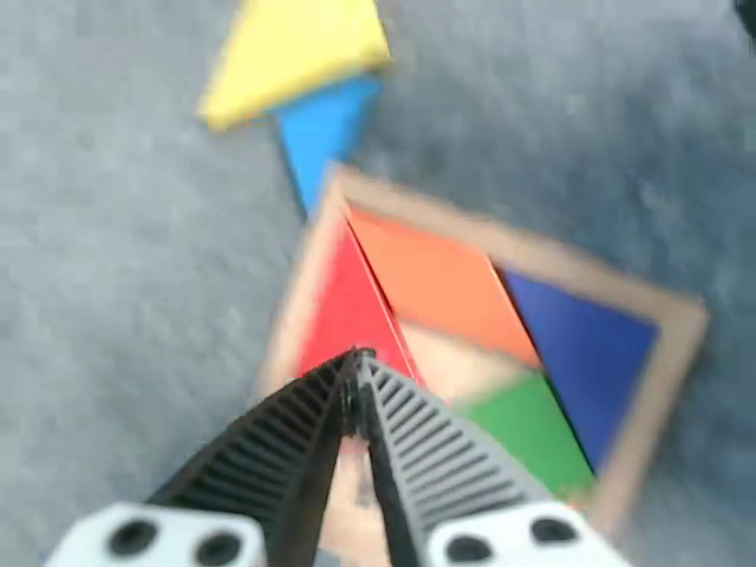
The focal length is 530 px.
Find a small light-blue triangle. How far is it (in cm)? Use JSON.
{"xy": [325, 132], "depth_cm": 18.7}
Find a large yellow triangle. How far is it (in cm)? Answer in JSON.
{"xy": [297, 53], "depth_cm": 18.6}
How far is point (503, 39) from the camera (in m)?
0.175
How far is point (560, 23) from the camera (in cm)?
17.0
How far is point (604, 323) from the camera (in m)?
0.163
